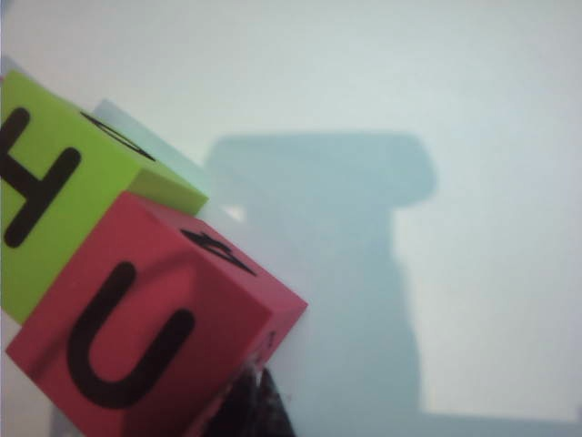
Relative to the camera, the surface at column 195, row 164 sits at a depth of 0.15m.
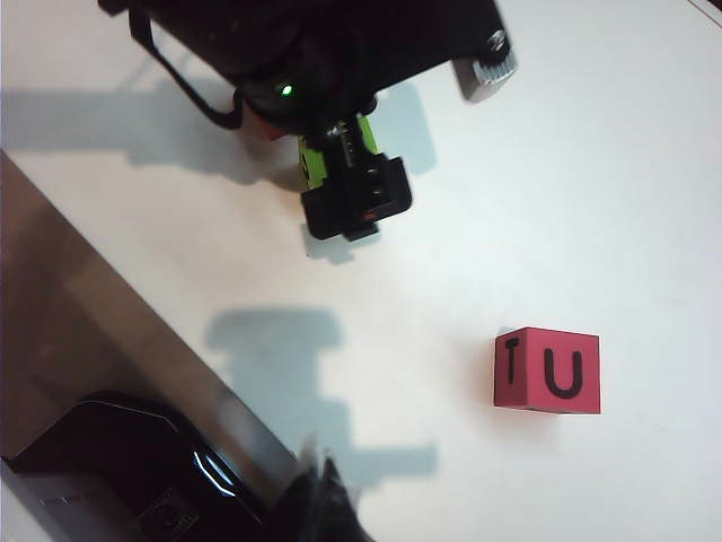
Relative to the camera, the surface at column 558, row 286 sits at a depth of 0.40m.
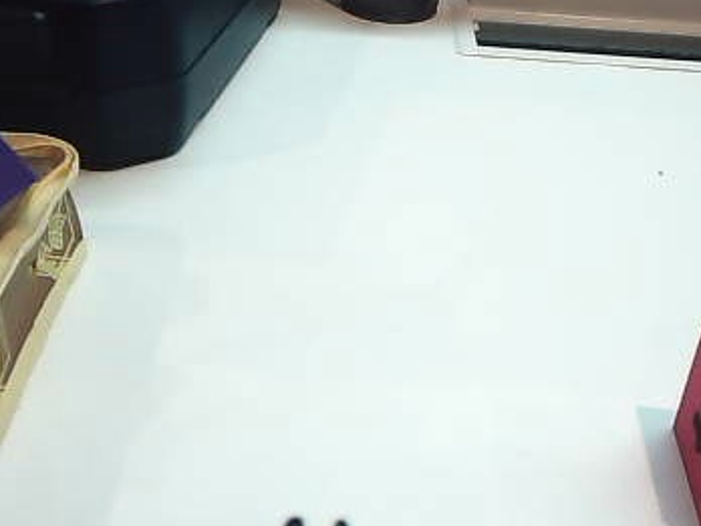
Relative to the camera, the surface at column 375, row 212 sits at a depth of 0.44m.
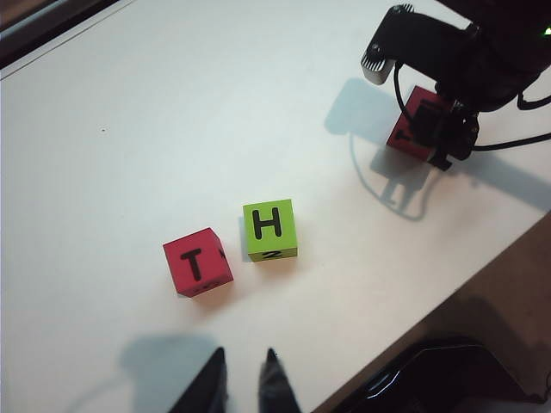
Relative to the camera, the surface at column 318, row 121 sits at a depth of 0.48m.
